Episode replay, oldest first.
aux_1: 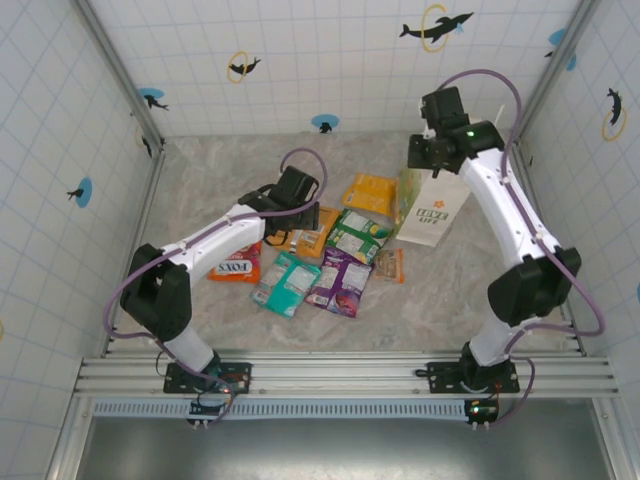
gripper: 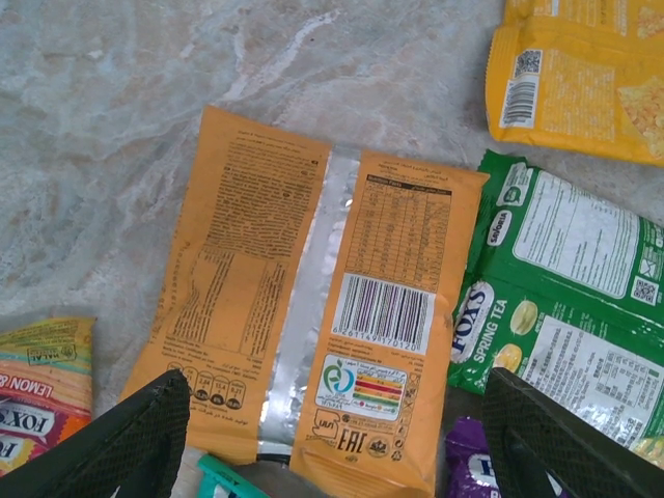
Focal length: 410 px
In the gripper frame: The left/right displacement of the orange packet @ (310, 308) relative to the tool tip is 0.01 meters left.
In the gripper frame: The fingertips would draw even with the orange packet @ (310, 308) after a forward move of 0.09 meters.
